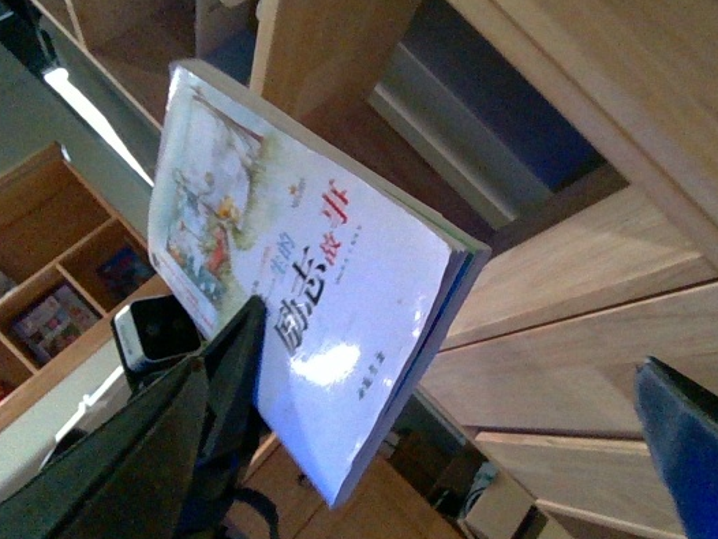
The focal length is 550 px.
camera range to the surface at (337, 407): 22.6 centimeters.
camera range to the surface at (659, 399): 9.2 centimeters.
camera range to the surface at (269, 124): 23.5 centimeters.
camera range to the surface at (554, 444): 62.2 centimeters.
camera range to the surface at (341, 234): 21.6 centimeters.
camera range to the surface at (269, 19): 41.7 centimeters.
